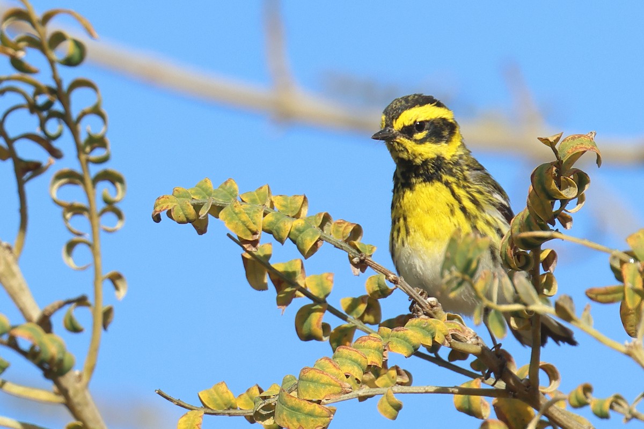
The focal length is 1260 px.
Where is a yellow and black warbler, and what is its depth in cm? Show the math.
Location: (443, 204)
Edge pixels: (399, 100), (526, 345)
Size in pixels = sqrt((526 - 399)**2 + (345 - 100)**2) = 276 px
Real size ~ 9.8 cm
Distance = focal length * real size / size in pixels = 1260 * 9.8 / 276 = 44.7 cm
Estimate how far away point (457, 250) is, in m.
0.232
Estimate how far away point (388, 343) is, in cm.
26.4
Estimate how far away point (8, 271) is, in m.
0.234
